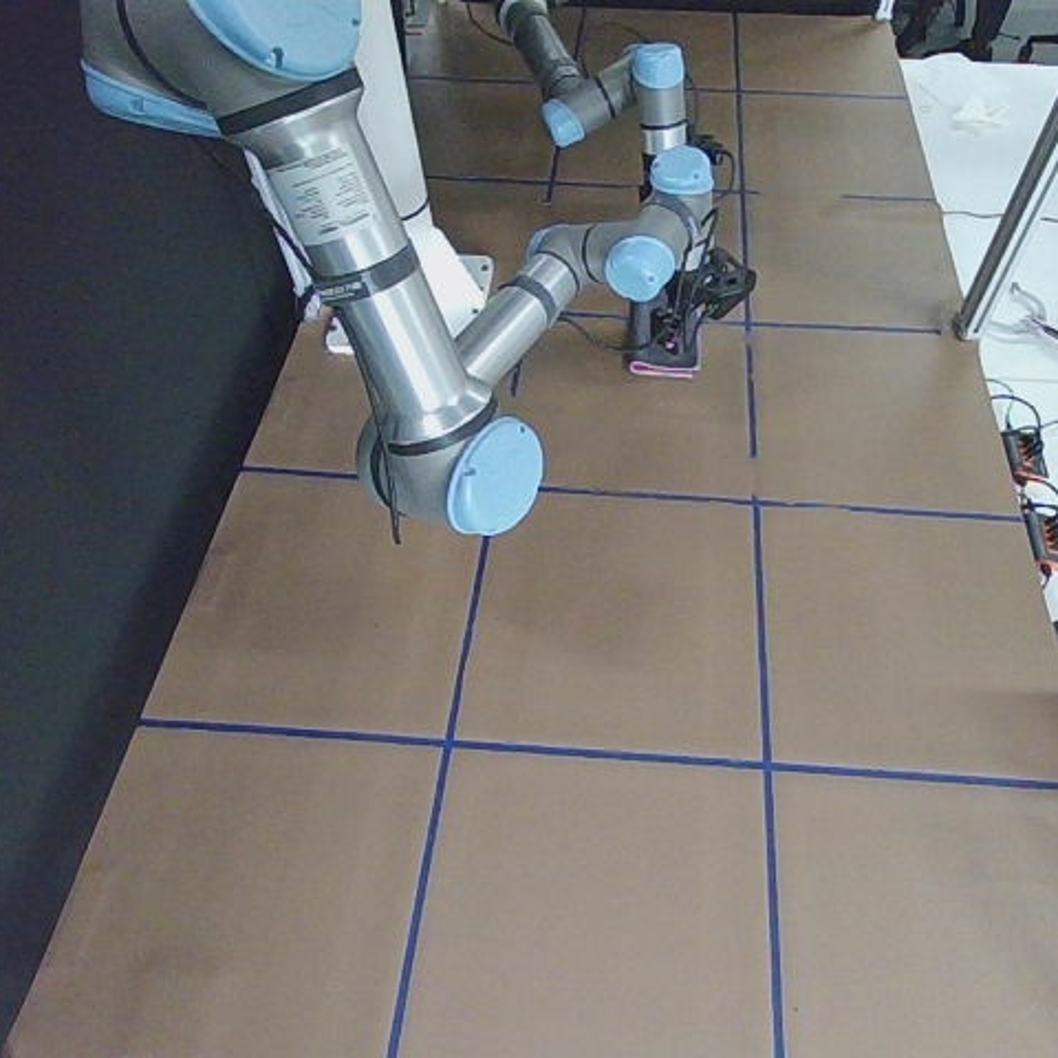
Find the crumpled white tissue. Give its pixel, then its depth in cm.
(973, 117), 203.6 cm
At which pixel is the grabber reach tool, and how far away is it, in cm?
(1030, 311), 162.6 cm
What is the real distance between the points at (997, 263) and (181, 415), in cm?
130.5
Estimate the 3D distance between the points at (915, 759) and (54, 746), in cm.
108.1
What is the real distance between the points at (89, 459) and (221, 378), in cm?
38.8
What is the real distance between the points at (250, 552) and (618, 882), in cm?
69.4
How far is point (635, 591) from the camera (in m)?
1.149
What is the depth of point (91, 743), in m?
1.105
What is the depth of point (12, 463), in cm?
89.2
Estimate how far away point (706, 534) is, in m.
1.200
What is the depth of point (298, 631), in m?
1.112
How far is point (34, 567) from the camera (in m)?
0.943
